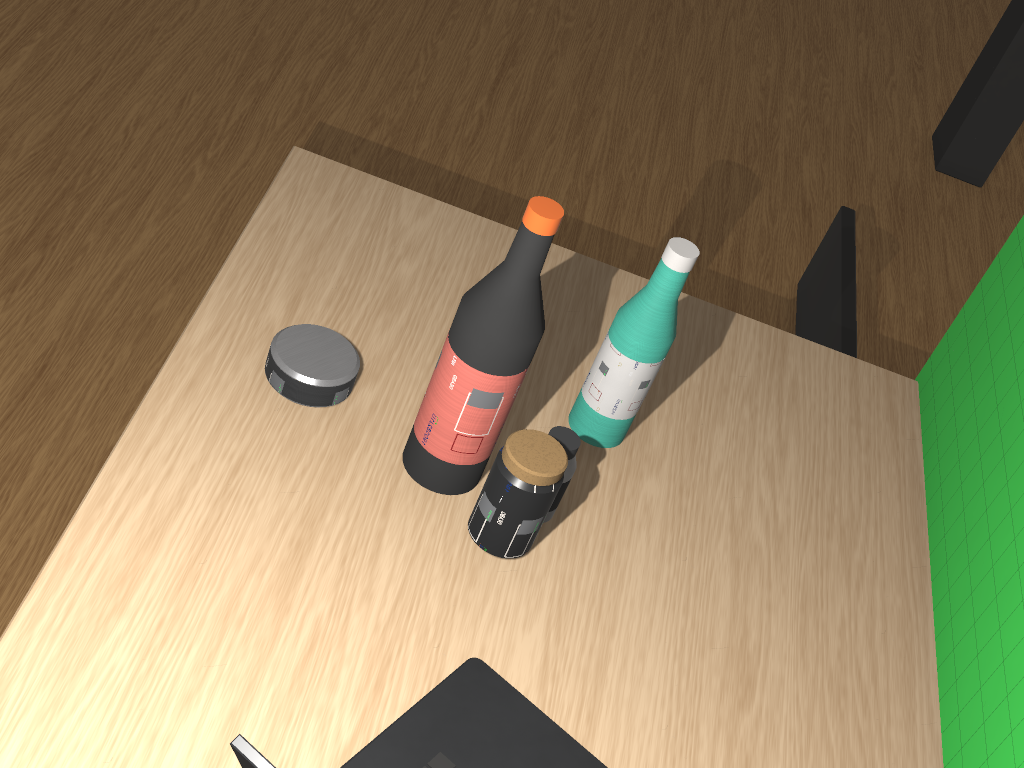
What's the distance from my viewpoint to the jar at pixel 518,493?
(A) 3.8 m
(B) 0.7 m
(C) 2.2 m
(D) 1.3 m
D

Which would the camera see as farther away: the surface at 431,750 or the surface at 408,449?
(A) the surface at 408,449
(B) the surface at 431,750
A

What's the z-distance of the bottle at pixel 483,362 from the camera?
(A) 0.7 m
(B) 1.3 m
B

